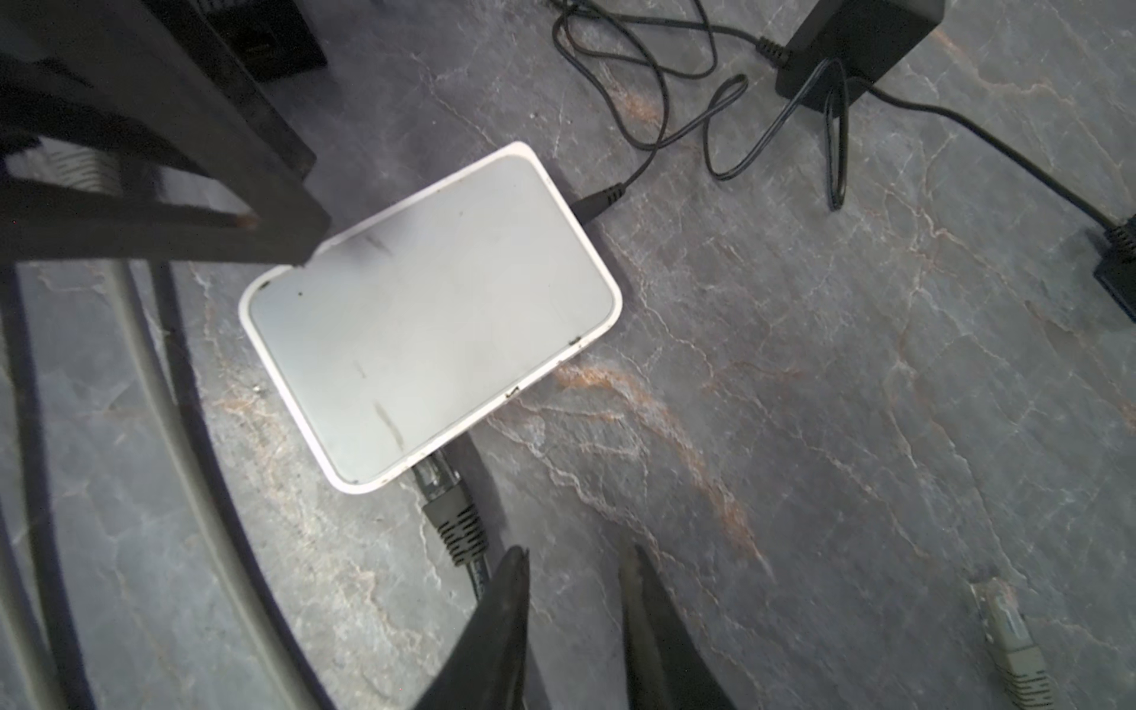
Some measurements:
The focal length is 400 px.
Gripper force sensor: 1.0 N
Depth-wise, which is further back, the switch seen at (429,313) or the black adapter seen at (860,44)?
The black adapter.
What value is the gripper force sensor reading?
1.0 N
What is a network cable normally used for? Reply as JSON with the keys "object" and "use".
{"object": "network cable", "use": "connecting devices to a network so they can exchange data"}
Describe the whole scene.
A flat white and grey box with rounded corners sits on a dark grey, stone-patterned surface, with black cables plugged into it. Black power parts and thin wires lie towards the top and right, and thicker grey cables run down the left side. Dark gripper parts show at the top left and bottom edges.
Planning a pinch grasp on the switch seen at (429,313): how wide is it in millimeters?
70 mm.
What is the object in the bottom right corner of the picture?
It is a light grey cable plug, lying on the surface.
